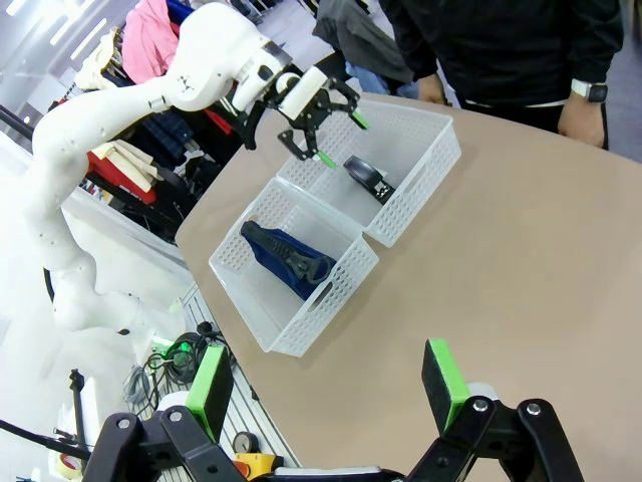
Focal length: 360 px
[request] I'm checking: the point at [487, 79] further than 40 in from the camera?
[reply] No
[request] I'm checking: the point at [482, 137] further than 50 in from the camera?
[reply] No
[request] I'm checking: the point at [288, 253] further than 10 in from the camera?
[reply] Yes
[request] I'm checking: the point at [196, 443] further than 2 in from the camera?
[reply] Yes
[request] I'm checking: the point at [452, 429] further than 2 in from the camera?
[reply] Yes
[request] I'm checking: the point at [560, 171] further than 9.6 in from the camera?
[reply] Yes
